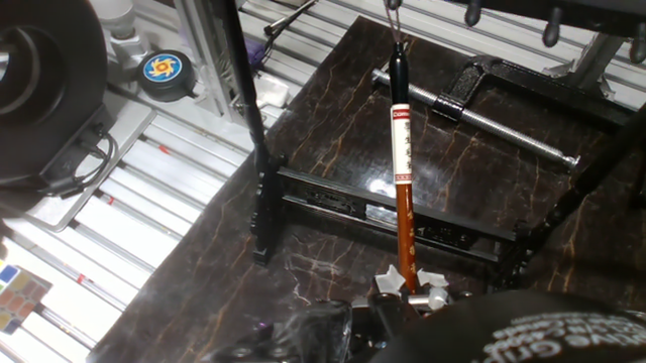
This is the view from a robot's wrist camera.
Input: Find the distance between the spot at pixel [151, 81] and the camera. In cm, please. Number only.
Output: 61.5
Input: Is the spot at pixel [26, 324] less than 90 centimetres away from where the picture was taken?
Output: Yep
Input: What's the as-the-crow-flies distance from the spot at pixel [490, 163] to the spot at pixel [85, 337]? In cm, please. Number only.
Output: 49.4
